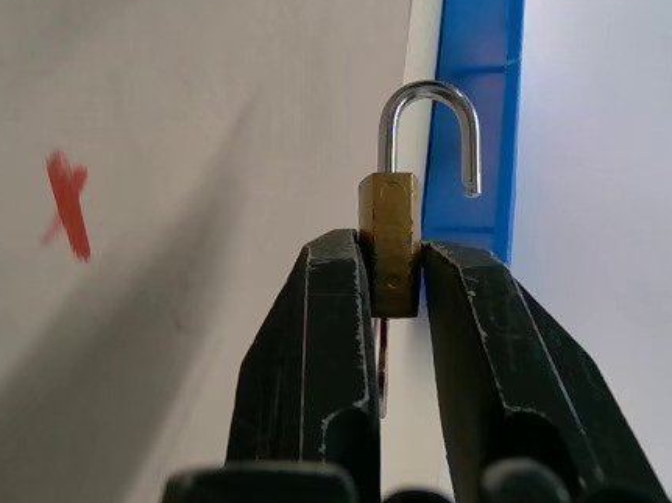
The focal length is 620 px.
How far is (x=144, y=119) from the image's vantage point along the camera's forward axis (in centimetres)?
11.3

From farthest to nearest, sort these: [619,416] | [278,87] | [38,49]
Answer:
[278,87] > [38,49] > [619,416]

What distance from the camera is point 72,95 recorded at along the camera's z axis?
9.5 centimetres

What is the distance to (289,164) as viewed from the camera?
7.04 inches

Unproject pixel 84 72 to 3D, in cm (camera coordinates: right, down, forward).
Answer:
(-4.0, -2.9, 9.8)

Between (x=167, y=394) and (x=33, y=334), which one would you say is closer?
(x=33, y=334)

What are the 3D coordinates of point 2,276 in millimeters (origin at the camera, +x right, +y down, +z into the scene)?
(-46, 3, 85)

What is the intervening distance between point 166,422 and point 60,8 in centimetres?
7.8

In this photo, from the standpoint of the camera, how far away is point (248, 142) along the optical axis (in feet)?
0.50

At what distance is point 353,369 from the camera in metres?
0.07

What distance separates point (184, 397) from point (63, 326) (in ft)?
0.14

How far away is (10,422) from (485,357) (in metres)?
0.07

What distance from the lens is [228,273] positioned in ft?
0.48

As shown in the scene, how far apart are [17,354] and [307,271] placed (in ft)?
0.14

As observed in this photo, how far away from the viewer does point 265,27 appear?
0.515 feet

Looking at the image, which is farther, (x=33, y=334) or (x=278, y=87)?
(x=278, y=87)

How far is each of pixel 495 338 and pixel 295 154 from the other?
0.12m

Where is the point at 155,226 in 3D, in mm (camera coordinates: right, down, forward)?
(-34, -5, 118)

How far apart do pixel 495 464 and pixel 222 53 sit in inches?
4.16

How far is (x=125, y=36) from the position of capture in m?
0.11

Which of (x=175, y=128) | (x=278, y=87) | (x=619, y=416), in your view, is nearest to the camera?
(x=619, y=416)

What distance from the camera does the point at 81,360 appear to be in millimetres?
101
